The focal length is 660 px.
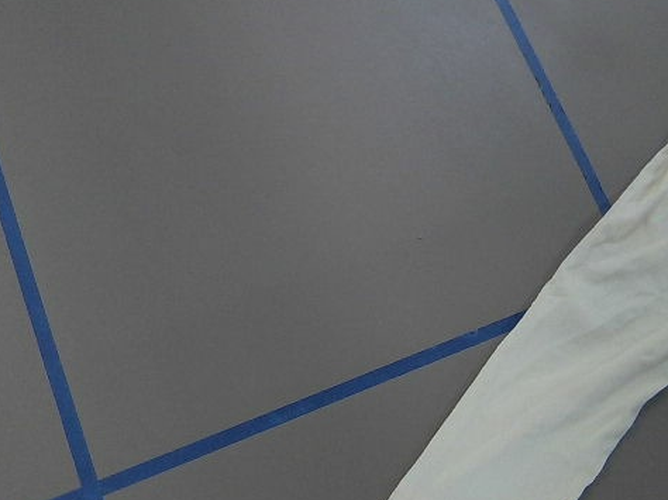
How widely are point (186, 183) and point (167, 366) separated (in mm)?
126

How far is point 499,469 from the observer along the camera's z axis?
0.416 metres

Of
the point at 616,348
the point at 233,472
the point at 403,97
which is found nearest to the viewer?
the point at 233,472

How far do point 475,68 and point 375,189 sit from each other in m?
0.130

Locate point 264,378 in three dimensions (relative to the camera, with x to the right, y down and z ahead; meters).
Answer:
(-0.045, 0.083, 0.424)

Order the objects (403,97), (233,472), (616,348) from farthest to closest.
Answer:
(403,97)
(616,348)
(233,472)

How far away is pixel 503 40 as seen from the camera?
1.695 ft

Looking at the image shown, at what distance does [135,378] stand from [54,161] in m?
0.159

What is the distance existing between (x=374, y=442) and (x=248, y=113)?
246 mm

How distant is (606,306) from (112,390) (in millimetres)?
339

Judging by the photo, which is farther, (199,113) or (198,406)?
(199,113)

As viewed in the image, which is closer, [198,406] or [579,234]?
[198,406]

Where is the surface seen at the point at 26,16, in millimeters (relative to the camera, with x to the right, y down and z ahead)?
(-221, -168, 483)

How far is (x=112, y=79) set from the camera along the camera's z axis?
1.558 ft

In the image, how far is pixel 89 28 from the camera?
48.4 centimetres

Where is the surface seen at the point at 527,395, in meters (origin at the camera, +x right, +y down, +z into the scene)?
(0.130, 0.097, 0.433)

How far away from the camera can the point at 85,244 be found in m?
0.439

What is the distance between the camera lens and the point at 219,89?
1.577 ft

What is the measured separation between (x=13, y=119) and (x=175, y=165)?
0.114m

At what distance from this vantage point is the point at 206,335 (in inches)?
16.88

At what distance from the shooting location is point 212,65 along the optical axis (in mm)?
486

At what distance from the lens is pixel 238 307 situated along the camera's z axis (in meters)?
0.436
